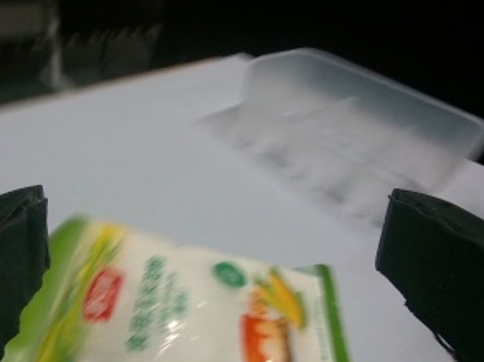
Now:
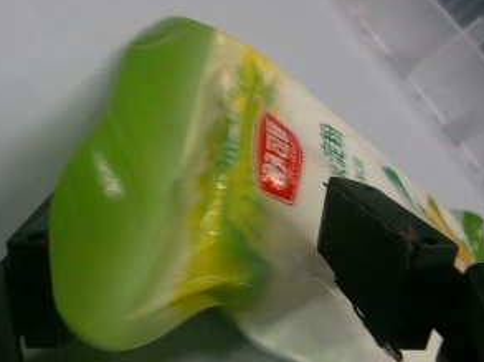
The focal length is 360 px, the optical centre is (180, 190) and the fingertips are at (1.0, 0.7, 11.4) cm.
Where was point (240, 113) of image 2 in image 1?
[81, 278]
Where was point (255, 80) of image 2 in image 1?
[101, 249]
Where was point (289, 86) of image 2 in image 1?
[133, 240]
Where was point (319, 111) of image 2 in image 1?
[152, 249]
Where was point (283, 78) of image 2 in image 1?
[129, 236]
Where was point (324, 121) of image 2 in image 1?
[153, 255]
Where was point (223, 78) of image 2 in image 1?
[81, 255]
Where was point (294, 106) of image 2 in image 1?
[130, 254]
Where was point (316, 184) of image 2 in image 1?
[125, 305]
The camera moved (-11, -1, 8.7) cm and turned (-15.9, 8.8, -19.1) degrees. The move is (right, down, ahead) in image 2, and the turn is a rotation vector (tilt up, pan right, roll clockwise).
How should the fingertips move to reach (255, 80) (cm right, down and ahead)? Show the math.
Same point in image 1: (101, 249)
Lens distortion: small
Without the rotation = (101, 249) rotated by (15.9, -8.8, 19.1) degrees = (42, 110)
Shift in x = 42 - 255 = -213 px
Pixels from centre = 42 - 180 = -138 px
Depth = (focal length * move right - pixels from centre * move ahead) / shift = (360 * (-11) - (-138) * 8.7) / (-213) = (-3960 - (-1200.6)) / (-213) = -2759.4 / (-213) = 13.0 cm
Right of the camera = (x - centre x) * depth / focal length = (255 - 180) * 13.0 / 360 = 2.7 cm
Down from the camera = (y - centre y) * depth / focal length = (80 - 190) * 13.0 / 360 = -4.0 cm
From the fingertips = (right, down, depth) - fingertips = (2.7, -4.0, 13.0) - (1.0, 0.7, 11.4) = (1.7, -4.7, 1.6) cm
Between the fingers? no
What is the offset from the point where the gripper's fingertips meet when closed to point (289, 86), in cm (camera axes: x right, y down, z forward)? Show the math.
Same point in image 1: (133, 240)
Lens distortion: small
Without the rotation = (133, 240) rotated by (15.9, -8.8, 19.1) degrees = (78, 113)
Shift in x = 78 - 289 = -211 px
Pixels from centre = 78 - 180 = -102 px
Depth = (focal length * move right - pixels from centre * move ahead) / shift = (360 * (-11) - (-102) * 8.7) / (-211) = (-3960 - (-887.4)) / (-211) = -3072.6 / (-211) = 14.6 cm
Right of the camera = (x - centre x) * depth / focal length = (289 - 180) * 14.6 / 360 = 4.4 cm
Down from the camera = (y - centre y) * depth / focal length = (86 - 190) * 14.6 / 360 = -4.2 cm
From the fingertips = (right, down, depth) - fingertips = (4.4, -4.2, 14.6) - (1.0, 0.7, 11.4) = (3.4, -4.9, 3.2) cm
Between the fingers? no
